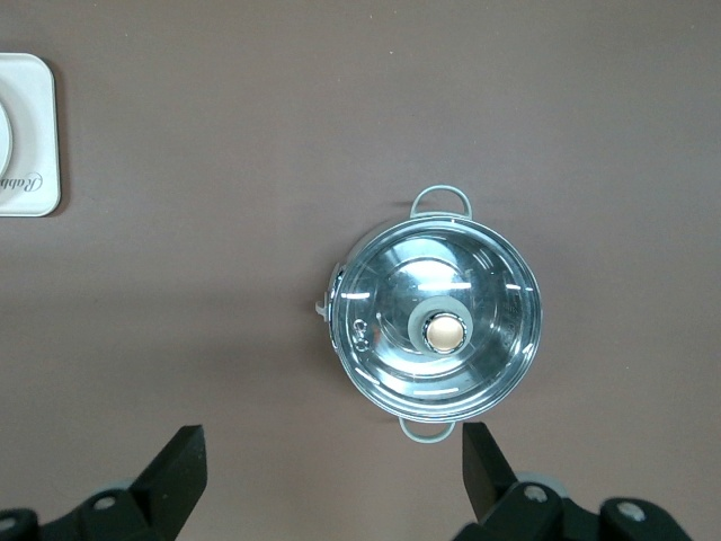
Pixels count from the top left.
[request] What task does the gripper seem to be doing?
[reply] Approaching a lidded pot
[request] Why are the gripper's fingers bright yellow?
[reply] The gripper's fingers aren't yellow; they are black.
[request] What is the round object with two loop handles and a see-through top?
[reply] It is a cooking pot with a clear lid.
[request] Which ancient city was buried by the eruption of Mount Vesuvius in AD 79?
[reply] Pompeii
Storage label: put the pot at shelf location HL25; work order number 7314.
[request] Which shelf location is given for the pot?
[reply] HL25
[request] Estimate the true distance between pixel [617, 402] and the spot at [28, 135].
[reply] Just about 916 millimetres.
